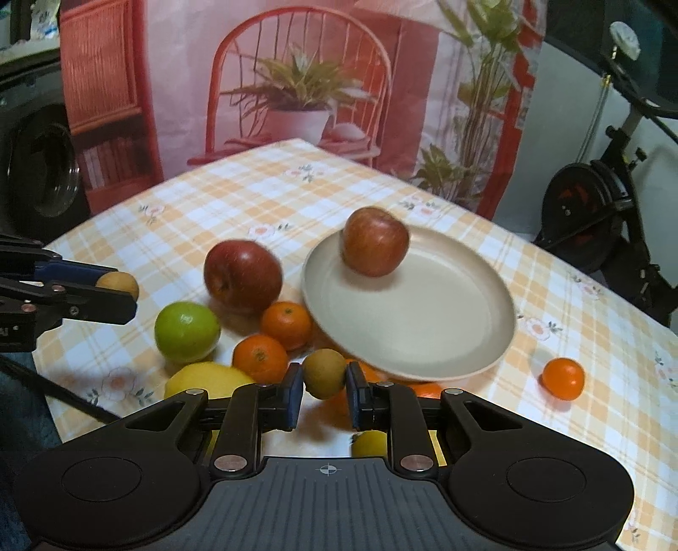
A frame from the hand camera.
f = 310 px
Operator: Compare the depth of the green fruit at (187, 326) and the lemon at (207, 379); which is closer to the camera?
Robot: lemon
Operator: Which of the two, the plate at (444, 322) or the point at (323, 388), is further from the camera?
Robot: plate at (444, 322)
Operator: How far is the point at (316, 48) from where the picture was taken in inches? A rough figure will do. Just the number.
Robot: 20
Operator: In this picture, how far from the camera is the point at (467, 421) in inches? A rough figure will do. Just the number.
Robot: 3
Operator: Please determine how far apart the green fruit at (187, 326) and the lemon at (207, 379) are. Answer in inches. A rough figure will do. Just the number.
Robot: 2
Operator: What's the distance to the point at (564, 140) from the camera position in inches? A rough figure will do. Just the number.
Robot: 41
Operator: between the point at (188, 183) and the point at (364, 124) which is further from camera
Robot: point at (364, 124)
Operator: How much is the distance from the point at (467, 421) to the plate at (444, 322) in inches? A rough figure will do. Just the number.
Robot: 8
